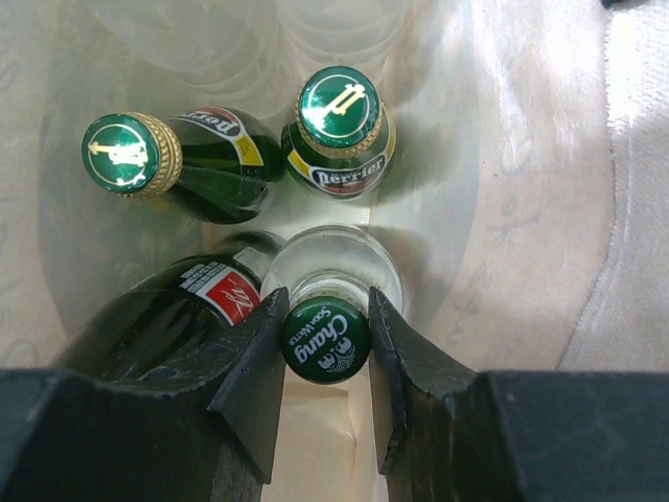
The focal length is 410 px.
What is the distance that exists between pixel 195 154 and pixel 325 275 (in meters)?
0.072

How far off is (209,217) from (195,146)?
0.188 feet

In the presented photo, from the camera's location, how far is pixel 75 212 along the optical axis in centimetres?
17.4

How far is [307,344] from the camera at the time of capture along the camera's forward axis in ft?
0.304

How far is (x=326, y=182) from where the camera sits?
0.652 ft

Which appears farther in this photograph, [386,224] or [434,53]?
[386,224]

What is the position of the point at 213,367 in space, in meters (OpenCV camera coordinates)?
(-0.024, 0.022, 0.076)

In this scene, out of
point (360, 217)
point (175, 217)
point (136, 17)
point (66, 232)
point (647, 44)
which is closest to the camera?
point (647, 44)

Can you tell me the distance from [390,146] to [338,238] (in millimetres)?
56

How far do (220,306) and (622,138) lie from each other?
13.4 cm

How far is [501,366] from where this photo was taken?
0.118 metres

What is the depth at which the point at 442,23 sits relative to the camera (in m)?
0.170

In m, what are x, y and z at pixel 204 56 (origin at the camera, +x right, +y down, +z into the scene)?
(-0.059, -0.082, 0.174)

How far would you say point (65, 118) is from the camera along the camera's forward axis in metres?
0.154

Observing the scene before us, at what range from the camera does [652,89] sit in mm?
67

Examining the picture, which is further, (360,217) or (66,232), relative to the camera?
(360,217)

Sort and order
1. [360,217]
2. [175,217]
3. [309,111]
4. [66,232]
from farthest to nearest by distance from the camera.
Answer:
1. [360,217]
2. [175,217]
3. [66,232]
4. [309,111]

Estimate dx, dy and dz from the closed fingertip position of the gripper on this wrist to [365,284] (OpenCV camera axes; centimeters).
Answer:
(1.4, -0.5, 0.8)

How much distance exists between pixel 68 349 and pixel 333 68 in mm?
118

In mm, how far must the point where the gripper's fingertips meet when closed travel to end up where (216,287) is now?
49

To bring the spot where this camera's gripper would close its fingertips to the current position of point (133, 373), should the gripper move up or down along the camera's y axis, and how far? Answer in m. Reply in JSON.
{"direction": "down", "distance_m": 0.018}

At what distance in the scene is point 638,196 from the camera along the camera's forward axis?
0.071 meters

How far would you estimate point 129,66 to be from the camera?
172 millimetres

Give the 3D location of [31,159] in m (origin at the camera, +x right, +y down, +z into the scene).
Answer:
(-0.110, -0.032, 0.144)

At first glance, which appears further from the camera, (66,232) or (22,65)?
(66,232)

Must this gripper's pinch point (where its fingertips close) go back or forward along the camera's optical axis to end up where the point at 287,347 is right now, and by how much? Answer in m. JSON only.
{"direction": "back", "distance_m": 0.058}

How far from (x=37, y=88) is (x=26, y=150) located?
0.84 inches
